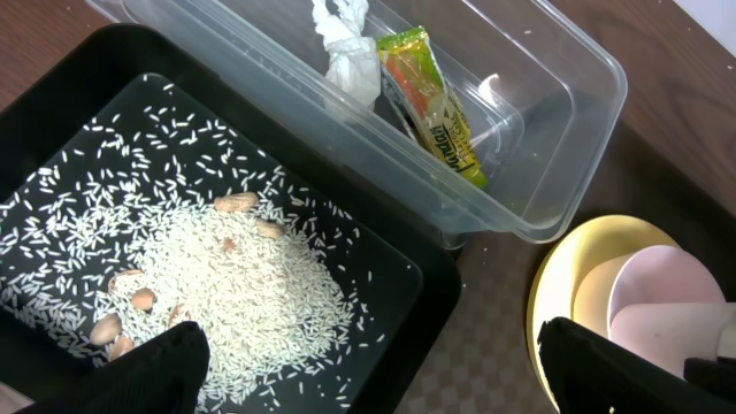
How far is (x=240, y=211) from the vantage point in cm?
25.1

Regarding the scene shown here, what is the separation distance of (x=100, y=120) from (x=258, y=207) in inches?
4.44

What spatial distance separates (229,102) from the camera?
0.796ft

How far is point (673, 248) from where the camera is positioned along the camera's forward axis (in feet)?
0.94

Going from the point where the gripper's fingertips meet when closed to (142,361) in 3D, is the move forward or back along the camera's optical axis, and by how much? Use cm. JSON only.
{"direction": "back", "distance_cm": 2.2}

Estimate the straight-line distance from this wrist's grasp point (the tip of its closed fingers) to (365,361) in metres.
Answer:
0.18

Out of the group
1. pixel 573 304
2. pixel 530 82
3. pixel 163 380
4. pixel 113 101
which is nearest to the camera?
pixel 163 380

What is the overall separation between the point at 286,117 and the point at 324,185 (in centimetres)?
5.4

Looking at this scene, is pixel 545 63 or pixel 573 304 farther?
pixel 573 304

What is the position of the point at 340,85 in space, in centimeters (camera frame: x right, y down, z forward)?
(-2.0, -8.3, 25.3)

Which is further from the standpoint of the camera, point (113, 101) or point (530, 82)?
point (530, 82)

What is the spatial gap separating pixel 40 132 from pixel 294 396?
0.724 feet

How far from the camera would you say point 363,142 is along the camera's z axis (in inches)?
8.14

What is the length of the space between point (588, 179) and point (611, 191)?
17.4 centimetres

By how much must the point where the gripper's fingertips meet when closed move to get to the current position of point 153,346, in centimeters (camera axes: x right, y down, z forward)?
(-4.5, -0.4, -1.7)

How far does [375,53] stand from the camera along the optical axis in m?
0.25

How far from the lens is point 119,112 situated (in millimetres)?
240

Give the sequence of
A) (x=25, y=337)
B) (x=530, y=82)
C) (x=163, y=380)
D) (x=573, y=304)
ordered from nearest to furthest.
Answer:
(x=163, y=380) < (x=25, y=337) < (x=530, y=82) < (x=573, y=304)

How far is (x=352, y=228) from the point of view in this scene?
27.1 centimetres

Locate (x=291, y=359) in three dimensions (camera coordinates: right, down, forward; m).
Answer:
(-0.051, 0.099, 0.244)

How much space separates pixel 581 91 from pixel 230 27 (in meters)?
0.22

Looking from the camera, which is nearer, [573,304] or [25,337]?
[25,337]

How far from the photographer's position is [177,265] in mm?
235

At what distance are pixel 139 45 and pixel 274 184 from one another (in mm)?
118

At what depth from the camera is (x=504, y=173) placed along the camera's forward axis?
0.944 feet

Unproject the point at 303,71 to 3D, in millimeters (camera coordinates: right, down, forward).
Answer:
(-31, -64, 175)

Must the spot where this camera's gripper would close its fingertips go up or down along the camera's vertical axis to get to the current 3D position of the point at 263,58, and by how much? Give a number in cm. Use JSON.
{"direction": "up", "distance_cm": 10.8}
